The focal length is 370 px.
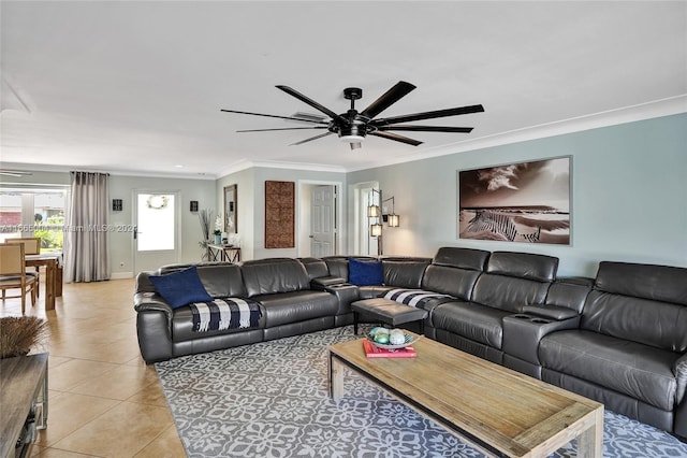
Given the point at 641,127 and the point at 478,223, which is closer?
the point at 641,127

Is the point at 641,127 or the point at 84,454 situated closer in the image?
the point at 84,454

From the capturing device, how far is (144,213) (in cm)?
860

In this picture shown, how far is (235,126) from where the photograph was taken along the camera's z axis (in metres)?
4.14

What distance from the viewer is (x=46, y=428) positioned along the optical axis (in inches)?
93.5

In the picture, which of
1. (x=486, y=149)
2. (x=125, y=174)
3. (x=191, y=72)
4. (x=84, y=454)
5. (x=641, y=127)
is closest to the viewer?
(x=84, y=454)

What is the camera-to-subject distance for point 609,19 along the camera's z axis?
1936 mm

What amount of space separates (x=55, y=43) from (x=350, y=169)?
18.1ft

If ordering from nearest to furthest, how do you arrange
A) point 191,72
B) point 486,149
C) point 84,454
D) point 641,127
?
point 84,454
point 191,72
point 641,127
point 486,149

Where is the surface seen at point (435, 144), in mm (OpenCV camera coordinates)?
(1270, -1166, 5160)

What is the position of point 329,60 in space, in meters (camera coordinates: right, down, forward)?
(-0.09, -1.08, 2.40)

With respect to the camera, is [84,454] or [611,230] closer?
[84,454]

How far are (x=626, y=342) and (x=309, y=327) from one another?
2.96m

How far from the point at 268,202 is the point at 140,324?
12.0ft

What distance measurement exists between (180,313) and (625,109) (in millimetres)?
4552

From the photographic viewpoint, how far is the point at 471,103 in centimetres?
332

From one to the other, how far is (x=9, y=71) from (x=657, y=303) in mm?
5023

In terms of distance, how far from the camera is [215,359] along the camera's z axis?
3545 mm

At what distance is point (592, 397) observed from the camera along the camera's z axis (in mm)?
2676

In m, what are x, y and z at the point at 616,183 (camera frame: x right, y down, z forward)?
(2.64, -0.44, 3.60)

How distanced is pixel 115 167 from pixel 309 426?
7.19 metres

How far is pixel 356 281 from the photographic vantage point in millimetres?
5137

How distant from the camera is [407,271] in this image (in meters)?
5.08
